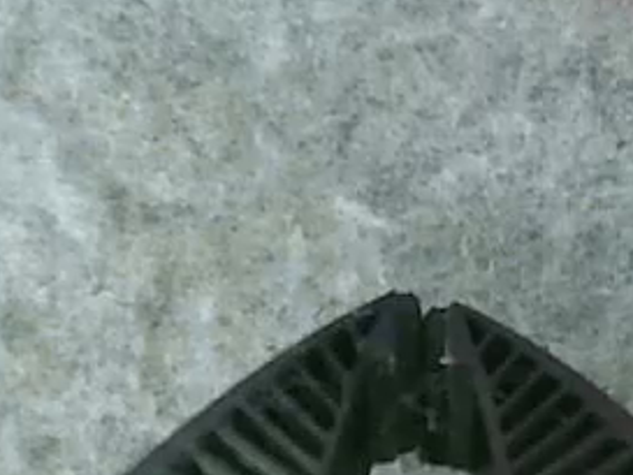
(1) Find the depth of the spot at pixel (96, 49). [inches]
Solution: 6.2 in
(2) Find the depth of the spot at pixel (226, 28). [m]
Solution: 0.154 m
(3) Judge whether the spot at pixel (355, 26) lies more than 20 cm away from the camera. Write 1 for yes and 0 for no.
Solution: 0
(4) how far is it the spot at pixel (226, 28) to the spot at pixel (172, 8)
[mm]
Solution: 8 mm
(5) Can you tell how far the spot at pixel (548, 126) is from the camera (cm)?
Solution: 14.5 cm
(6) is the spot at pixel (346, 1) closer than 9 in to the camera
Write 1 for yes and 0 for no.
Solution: 1
